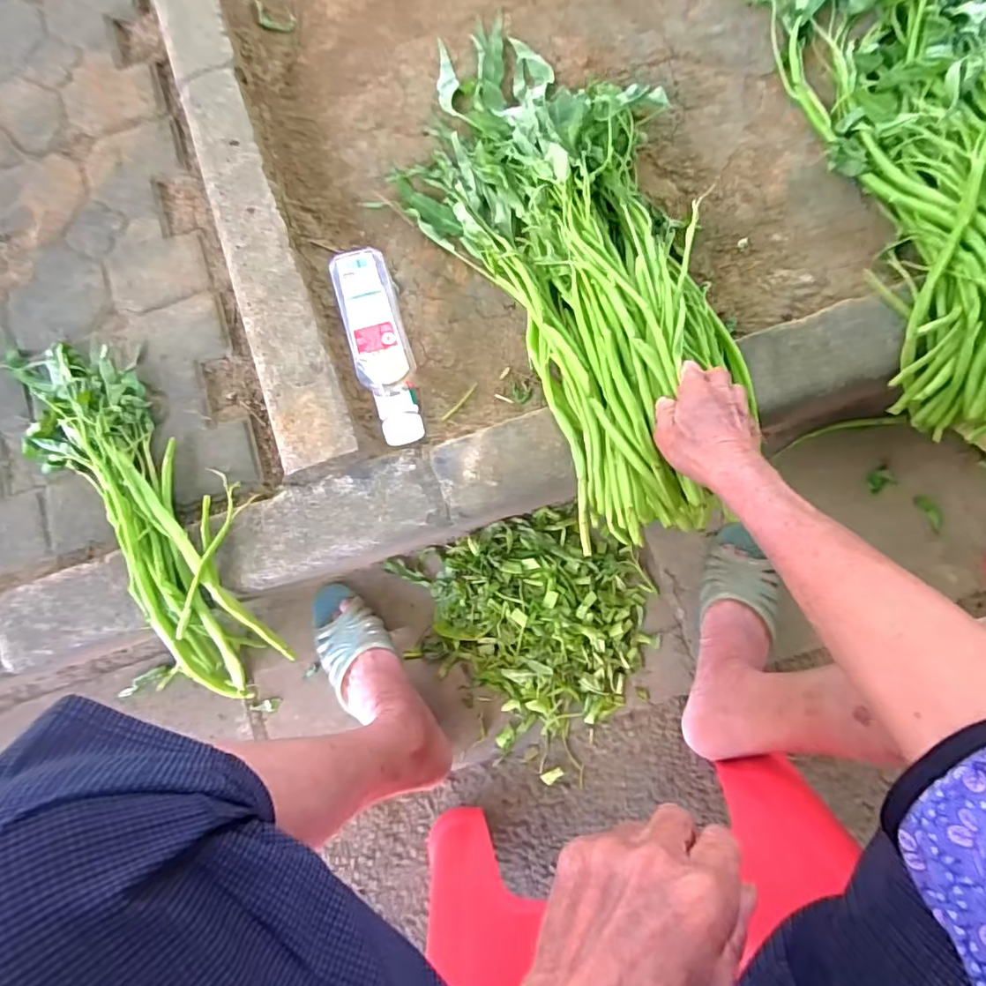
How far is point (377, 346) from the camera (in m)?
0.53
